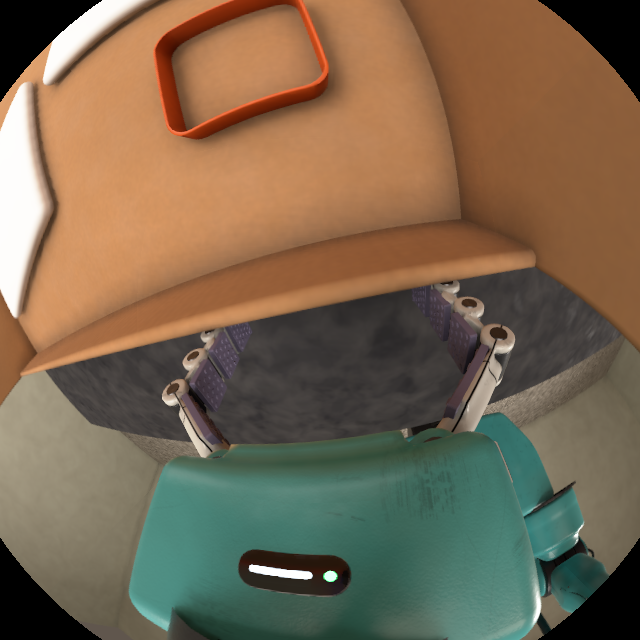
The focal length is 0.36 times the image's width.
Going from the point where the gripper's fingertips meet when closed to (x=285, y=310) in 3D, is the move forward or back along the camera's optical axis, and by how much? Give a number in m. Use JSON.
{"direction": "back", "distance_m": 0.032}

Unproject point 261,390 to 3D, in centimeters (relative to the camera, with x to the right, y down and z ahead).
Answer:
(-8.4, 10.1, 31.7)

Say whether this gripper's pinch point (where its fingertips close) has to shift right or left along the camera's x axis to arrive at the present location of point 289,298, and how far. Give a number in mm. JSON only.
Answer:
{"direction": "left", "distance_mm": 19}

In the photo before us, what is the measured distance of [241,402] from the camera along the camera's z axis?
1.102 feet

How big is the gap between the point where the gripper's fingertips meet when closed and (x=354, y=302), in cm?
9.5

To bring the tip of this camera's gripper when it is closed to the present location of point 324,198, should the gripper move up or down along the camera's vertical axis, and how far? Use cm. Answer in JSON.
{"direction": "up", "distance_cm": 8.8}

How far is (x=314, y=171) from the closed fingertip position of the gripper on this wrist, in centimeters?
10.8

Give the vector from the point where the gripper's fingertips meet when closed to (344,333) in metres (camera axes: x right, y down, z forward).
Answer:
(0.024, 0.026, 0.110)

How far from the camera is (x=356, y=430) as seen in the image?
1.225 ft

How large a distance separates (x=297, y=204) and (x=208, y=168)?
87 millimetres

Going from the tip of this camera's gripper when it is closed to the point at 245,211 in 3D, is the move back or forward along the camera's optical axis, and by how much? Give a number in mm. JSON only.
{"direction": "forward", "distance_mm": 29}

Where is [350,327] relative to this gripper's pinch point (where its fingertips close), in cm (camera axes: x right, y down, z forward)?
(3.0, 1.9, 10.6)

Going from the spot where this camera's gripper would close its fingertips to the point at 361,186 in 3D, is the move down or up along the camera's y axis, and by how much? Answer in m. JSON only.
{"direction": "up", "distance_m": 0.097}

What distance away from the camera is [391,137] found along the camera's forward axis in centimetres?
14.1

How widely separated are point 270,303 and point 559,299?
16.17 inches

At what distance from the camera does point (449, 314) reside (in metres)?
0.099

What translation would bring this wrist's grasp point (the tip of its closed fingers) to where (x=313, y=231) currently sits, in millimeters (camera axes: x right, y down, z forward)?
(-9, -64, 39)

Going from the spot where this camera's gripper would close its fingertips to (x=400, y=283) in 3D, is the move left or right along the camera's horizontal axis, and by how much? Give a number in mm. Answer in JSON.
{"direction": "right", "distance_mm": 35}

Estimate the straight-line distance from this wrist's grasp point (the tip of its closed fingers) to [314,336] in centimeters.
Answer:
11.8

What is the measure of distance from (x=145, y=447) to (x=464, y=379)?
4105 mm
